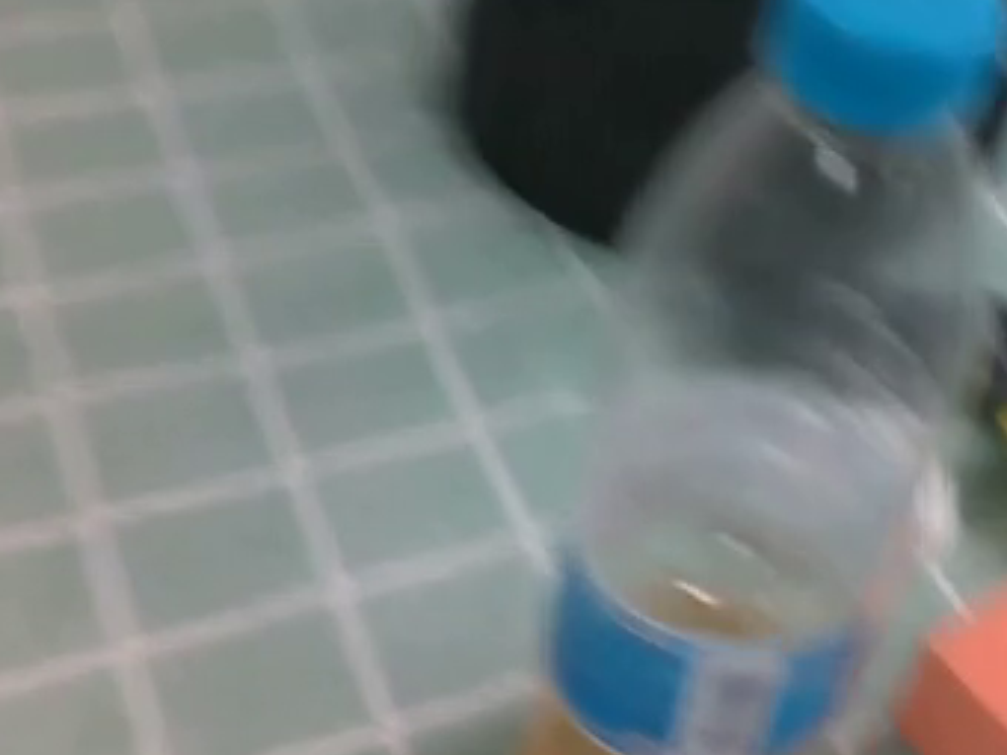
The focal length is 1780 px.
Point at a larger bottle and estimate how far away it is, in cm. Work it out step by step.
Position in the image: (804, 235)
Opposite edges: (627, 388), (934, 450)
Apparent size = √((934 - 627)² + (450 - 388)²) = 313 px
Real size ≈ 5.0 cm
Distance from the camera = focal length · real size / apparent size = 1780 · 5.0 / 313 = 28.4 cm
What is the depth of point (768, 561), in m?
0.291
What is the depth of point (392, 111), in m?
0.547
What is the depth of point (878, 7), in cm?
24.3
